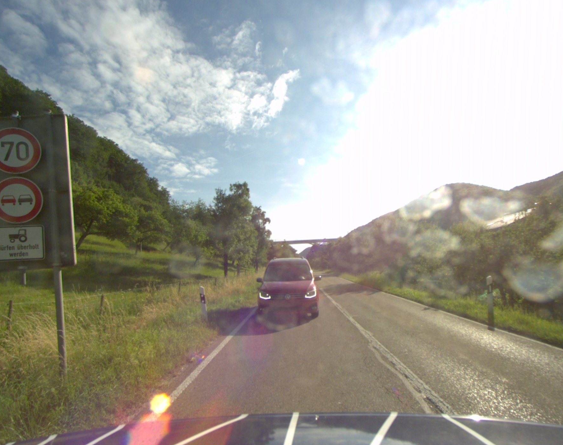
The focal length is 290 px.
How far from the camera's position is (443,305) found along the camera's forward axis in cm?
901

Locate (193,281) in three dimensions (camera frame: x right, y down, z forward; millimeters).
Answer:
(-7120, 4821, 23561)

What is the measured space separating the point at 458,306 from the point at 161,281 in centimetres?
1943

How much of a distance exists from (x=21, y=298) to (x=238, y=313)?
32.8ft

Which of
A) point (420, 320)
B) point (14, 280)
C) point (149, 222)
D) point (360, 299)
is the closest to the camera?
point (420, 320)

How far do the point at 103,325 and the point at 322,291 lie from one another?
438 inches

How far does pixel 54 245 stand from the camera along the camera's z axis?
3.86 metres

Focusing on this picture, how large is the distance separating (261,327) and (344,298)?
6.48 meters

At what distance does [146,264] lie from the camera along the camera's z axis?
82.9ft

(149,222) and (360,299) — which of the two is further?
(149,222)

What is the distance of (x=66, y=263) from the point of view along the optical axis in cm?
383

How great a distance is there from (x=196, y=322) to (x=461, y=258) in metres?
12.2

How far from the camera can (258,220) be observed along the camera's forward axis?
4517cm

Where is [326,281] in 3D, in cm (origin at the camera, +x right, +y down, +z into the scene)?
(406, 531, 2562)

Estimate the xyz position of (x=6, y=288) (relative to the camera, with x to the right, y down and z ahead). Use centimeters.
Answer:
(-1226, 299, 1330)

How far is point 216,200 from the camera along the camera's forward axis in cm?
2632

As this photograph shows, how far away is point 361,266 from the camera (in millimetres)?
43793

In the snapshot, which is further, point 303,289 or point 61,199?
point 303,289

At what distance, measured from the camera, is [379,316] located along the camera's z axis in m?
8.34

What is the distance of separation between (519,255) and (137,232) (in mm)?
27970

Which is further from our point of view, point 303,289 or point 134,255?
point 134,255

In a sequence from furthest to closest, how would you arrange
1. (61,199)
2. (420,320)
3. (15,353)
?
(420,320) → (15,353) → (61,199)

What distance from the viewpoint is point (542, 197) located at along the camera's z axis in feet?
72.8
